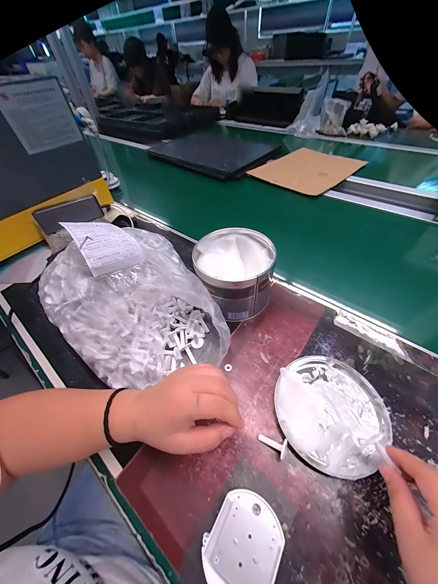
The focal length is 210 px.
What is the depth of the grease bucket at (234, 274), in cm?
36.1
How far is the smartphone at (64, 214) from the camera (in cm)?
48.3
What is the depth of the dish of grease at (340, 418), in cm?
25.8
